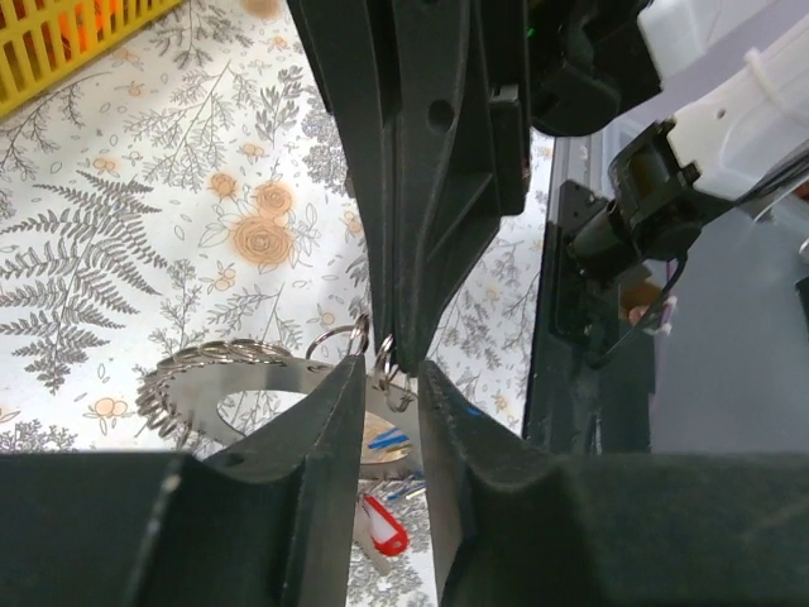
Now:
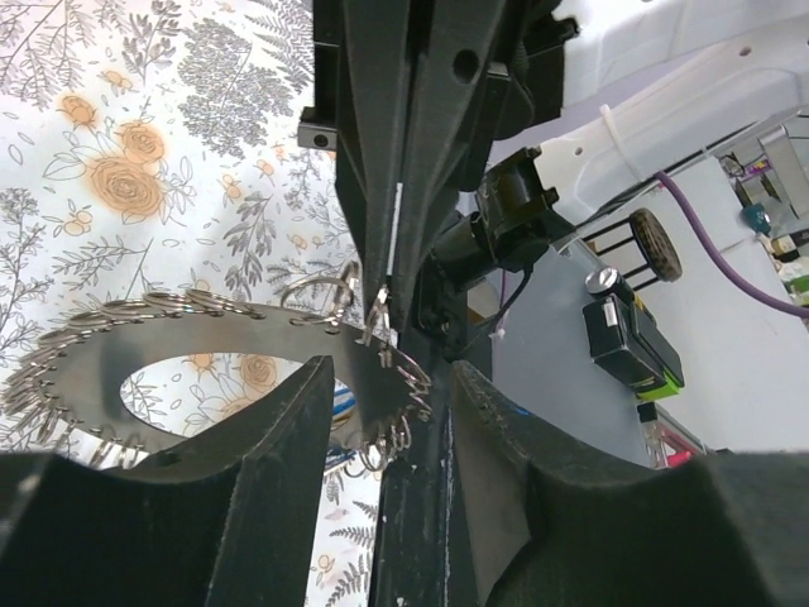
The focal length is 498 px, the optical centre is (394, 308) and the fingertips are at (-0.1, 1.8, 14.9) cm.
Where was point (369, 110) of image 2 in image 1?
[363, 175]
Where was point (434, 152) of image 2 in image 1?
[420, 206]
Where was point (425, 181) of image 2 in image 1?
[415, 235]
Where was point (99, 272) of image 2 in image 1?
[242, 318]
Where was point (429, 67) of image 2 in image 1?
[405, 125]
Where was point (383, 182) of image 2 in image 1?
[379, 241]
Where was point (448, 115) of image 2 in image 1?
[430, 168]
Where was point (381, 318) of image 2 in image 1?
[385, 365]
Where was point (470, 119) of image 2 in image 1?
[484, 152]
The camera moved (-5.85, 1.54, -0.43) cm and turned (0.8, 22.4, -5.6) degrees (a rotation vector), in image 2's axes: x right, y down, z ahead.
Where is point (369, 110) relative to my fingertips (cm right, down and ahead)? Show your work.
In image 1: (363, 175)
Lens distortion: small
With the camera's turn undone = (363, 175) rotated by (-0.8, -22.4, 5.6) degrees = (167, 156)
Parallax in x = 167 - 369 = -202 px
Pixels from centre = 167 - 394 = -227 px
Depth = (focal length * move right - pixels from centre * move ahead) / parallax = (498 * (-5.85) - (-227) * (-0.43)) / (-202) = (-2913.3 - 97.61) / (-202) = -3010.91 / (-202) = 14.9 cm
Right of the camera = (x - centre x) * depth / focal length = (369 - 394) * 14.9 / 498 = -0.7 cm
Down from the camera = (y - centre y) * depth / focal length = (110 - 308) * 14.9 / 498 = -5.9 cm
From the fingertips = (right, down, depth) - fingertips = (-0.7, -5.9, 14.9) - (-0.1, 1.8, 14.9) = (-0.6, -7.7, 0.0) cm
Between the fingers? no
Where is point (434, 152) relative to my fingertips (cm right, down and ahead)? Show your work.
In image 1: (420, 206)
Lens distortion: small
With the camera's turn undone = (420, 206) rotated by (-0.8, -22.4, 5.6) degrees = (229, 201)
Parallax in x = 229 - 434 = -205 px
Pixels from centre = 229 - 394 = -165 px
Depth = (focal length * move right - pixels from centre * move ahead) / parallax = (498 * (-5.85) - (-165) * (-0.43)) / (-205) = (-2913.3 - 70.95) / (-205) = -2984.25 / (-205) = 14.6 cm
Right of the camera = (x - centre x) * depth / focal length = (434 - 394) * 14.6 / 498 = 1.2 cm
Down from the camera = (y - centre y) * depth / focal length = (152 - 308) * 14.6 / 498 = -4.6 cm
From the fingertips = (right, down, depth) - fingertips = (1.2, -4.6, 14.6) - (-0.1, 1.8, 14.9) = (1.3, -6.4, -0.3) cm
Between the fingers? no
